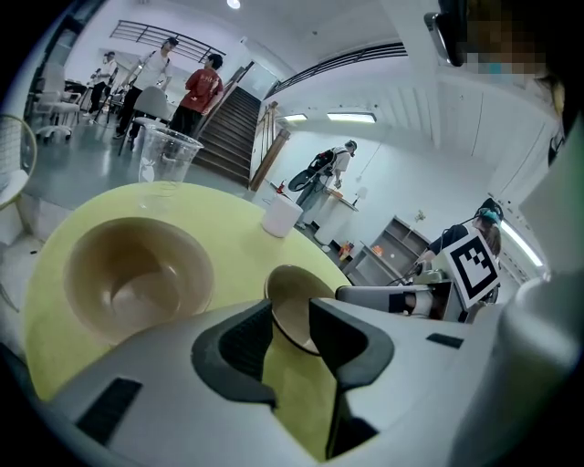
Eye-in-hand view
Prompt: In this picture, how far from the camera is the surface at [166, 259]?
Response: Roughly 0.4 ft

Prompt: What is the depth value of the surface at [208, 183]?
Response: Roughly 5.4 ft

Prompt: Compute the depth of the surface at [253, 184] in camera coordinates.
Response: Roughly 8.1 ft

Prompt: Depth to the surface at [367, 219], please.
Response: Roughly 6.8 ft

